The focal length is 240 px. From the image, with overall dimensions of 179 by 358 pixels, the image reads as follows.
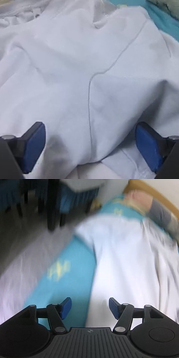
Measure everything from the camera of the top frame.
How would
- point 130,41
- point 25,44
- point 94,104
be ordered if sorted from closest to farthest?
1. point 94,104
2. point 130,41
3. point 25,44

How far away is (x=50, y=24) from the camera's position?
13.67 inches

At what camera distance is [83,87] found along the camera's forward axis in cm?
19.7

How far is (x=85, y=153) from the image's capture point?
0.153m

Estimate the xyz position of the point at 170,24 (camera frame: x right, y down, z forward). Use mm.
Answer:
(109, -85, 300)

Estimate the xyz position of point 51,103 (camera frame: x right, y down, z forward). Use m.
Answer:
(-0.031, 0.011, 0.197)

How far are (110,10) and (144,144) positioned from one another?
279mm

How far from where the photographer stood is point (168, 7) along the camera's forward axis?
0.289 m

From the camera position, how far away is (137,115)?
0.486ft

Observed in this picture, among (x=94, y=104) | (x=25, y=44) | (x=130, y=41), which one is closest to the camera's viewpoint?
(x=94, y=104)

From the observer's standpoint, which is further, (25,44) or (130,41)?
(25,44)

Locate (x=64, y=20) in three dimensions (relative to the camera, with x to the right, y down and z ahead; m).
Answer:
(-0.037, -0.100, 0.339)

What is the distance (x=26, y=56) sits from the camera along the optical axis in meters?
0.271

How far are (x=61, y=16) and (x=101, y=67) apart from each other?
0.547 ft

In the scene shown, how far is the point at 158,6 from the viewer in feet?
1.050

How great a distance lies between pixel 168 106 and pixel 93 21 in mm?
210

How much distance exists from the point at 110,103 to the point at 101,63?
7.9 cm

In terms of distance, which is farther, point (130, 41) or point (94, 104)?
point (130, 41)

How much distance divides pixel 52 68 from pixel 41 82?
0.020m

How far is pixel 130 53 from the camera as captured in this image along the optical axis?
22.4 cm

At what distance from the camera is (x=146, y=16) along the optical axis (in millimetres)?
271

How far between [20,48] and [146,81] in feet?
0.656
